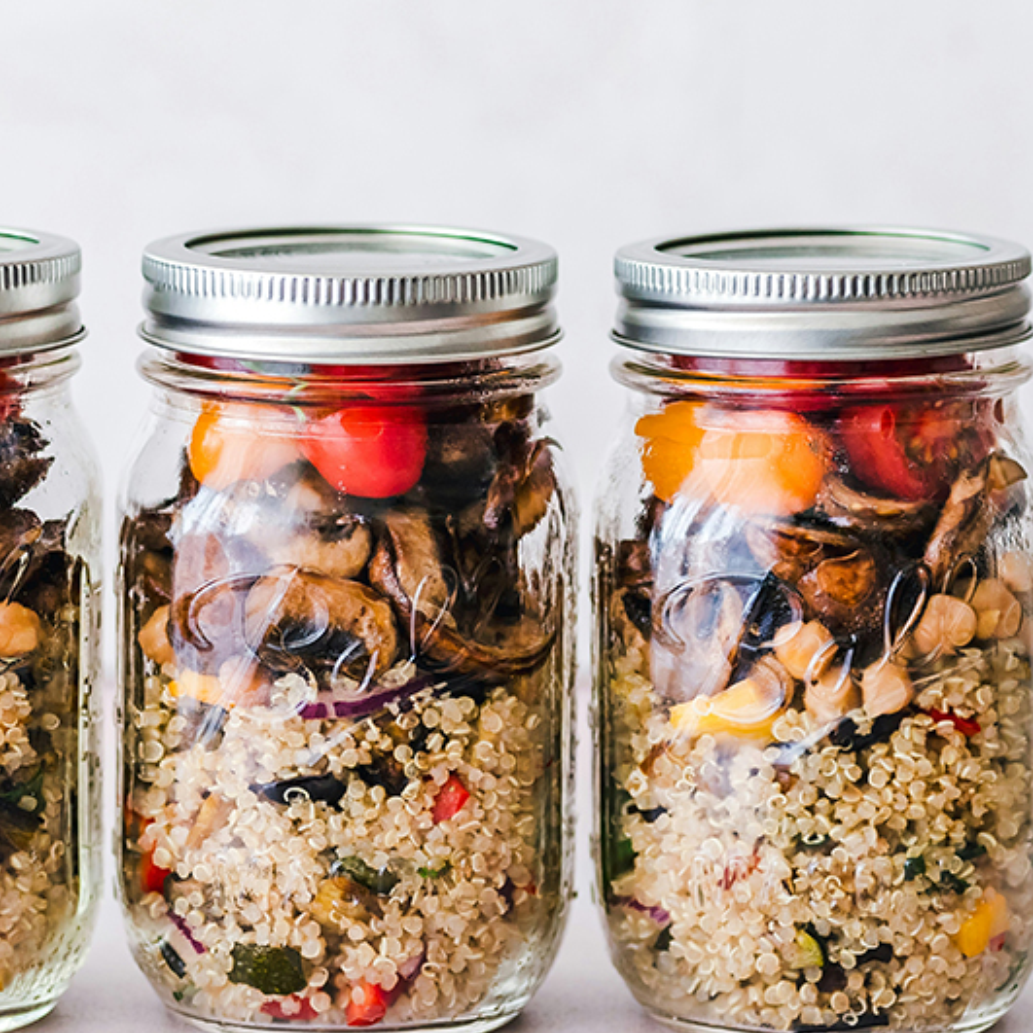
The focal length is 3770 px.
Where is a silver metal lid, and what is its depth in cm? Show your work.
Position in the image: (349, 292)
Opposite edges: (146, 292), (551, 296)
Span in the image = sqrt((551 - 146)^2 + (296 - 292)^2) = 405 px
Actual span: about 7.0 cm
Depth = focal length * actual span / span in the image = 3770 * 7.0 / 405 = 65.2 cm
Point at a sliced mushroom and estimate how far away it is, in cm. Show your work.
Position in the image: (436, 605)
Opposite edges: (376, 539), (528, 670)
Span in the image = sqrt((528 - 376)^2 + (670 - 539)^2) = 201 px
Actual span: about 3.5 cm
Depth = focal length * actual span / span in the image = 3770 * 3.5 / 201 = 65.6 cm
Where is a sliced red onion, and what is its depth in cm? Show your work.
Position in the image: (366, 701)
Opposite edges: (300, 716), (442, 681)
Span in the image = sqrt((442 - 300)^2 + (716 - 681)^2) = 146 px
Actual span: about 2.5 cm
Depth = focal length * actual span / span in the image = 3770 * 2.5 / 146 = 64.6 cm
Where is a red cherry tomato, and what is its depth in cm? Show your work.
Position in the image: (905, 446)
Opposite edges: (839, 440), (977, 442)
Span in the image = sqrt((977 - 839)^2 + (442 - 440)^2) = 138 px
Actual span: about 2.4 cm
Depth = focal length * actual span / span in the image = 3770 * 2.4 / 138 = 65.6 cm
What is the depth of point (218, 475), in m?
0.67
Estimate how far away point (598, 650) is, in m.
0.69
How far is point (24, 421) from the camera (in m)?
0.68
